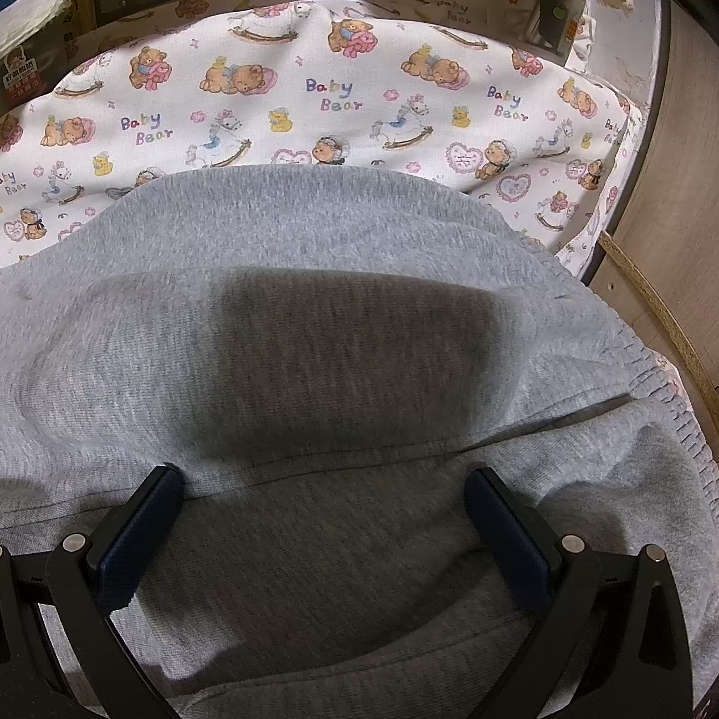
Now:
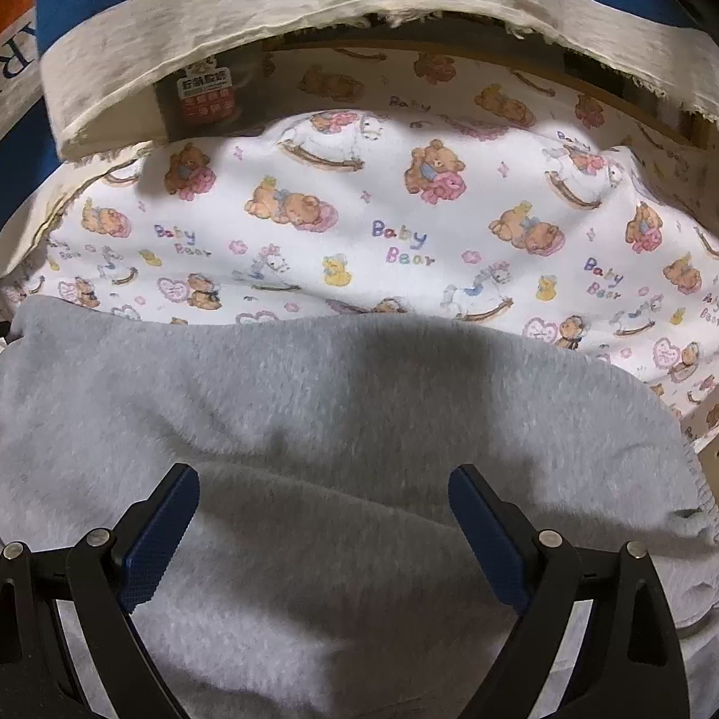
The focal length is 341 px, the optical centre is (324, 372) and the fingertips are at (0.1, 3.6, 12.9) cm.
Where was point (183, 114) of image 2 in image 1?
[9, 98]
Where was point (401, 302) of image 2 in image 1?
[154, 171]
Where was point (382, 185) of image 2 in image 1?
[118, 92]
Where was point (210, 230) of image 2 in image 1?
[21, 166]
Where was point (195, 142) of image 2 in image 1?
[11, 112]
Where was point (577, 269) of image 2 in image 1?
[302, 94]
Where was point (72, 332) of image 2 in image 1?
out of view
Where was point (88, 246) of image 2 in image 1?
out of view
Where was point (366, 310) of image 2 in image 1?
[131, 187]
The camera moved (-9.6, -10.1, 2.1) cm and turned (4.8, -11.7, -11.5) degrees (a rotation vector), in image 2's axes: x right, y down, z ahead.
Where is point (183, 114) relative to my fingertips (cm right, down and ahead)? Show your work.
In image 1: (9, 98)
Lens distortion: too large to triangulate
Depth ≈ 14.8 cm
Right of the camera ≈ -8.5 cm
Down from the camera ≈ -15.5 cm
From the fingertips = (right, down, depth) − fingertips = (-8.5, -15.5, 14.8) − (0.1, 3.6, 12.9) = (-8.6, -19.1, 1.9) cm
Between the fingers? no
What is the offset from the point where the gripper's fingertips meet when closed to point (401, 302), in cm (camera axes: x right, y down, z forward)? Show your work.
In image 1: (154, 171)
Lens distortion: too large to triangulate
Depth ≈ 19.9 cm
Right of the camera ≈ 4.6 cm
Down from the camera ≈ -4.2 cm
From the fingertips = (right, down, depth) − fingertips = (4.6, -4.2, 19.9) − (0.1, 3.6, 12.9) = (4.5, -7.8, 7.0) cm
Between the fingers? no
